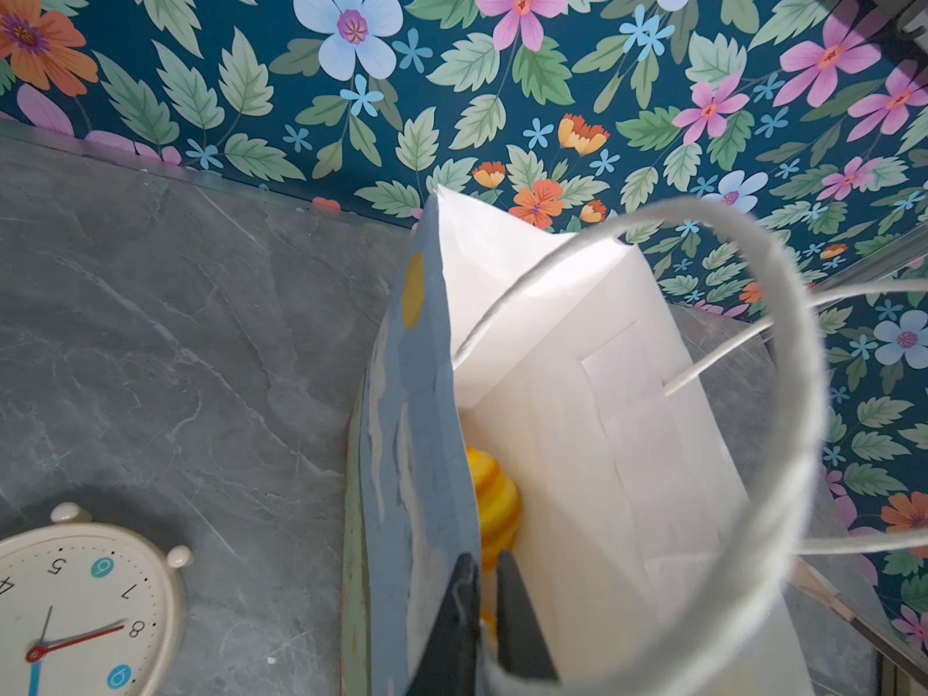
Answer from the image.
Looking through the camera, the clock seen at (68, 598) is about 23cm away.
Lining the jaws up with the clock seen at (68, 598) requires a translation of 24cm left and 13cm down.
